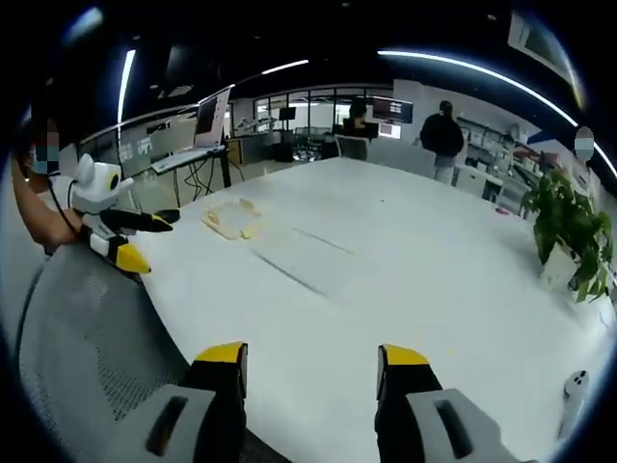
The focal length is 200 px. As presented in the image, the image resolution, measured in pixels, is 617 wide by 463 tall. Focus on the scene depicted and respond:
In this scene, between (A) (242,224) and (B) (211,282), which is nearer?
(B) (211,282)

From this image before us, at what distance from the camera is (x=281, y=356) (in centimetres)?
19.5

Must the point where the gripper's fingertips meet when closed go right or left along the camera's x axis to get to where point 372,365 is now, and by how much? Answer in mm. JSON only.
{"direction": "right", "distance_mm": 55}

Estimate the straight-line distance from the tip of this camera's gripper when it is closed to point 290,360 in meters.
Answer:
0.096

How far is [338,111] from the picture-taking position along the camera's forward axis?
3943 millimetres

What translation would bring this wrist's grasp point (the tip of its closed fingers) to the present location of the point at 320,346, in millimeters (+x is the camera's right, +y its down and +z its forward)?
(0, 55, 77)

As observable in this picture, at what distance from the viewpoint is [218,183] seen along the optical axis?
2.890 metres

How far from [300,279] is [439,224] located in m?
0.387

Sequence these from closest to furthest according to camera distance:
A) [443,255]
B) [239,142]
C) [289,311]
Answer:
[289,311] < [443,255] < [239,142]

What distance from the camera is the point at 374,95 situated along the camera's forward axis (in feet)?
11.272

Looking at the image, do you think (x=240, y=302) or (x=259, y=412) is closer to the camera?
(x=259, y=412)

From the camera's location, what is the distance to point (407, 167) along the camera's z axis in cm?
111.6

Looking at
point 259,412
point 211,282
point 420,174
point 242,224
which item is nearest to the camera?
point 259,412

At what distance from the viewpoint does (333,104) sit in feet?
12.840

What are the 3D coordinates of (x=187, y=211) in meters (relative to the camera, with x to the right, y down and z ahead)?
(-0.363, -0.104, 0.516)

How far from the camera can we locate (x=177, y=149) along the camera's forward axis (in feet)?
12.427

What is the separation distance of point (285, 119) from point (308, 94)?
932 mm

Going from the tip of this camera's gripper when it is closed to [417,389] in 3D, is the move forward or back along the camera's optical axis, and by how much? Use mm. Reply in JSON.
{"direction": "back", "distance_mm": 69}

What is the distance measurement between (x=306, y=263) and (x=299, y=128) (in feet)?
16.199

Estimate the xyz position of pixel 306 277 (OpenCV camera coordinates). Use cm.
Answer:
(-0.6, 4.5, 29.8)

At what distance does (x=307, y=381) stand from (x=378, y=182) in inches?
27.79

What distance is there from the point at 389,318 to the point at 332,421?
14.3 centimetres

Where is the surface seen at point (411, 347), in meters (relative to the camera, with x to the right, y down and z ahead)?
(0.117, 0.117, 0.194)

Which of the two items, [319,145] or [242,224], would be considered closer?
[242,224]

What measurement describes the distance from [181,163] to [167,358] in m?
0.606

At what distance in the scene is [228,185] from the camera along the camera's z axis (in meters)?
0.887

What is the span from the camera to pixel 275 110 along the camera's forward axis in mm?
4401
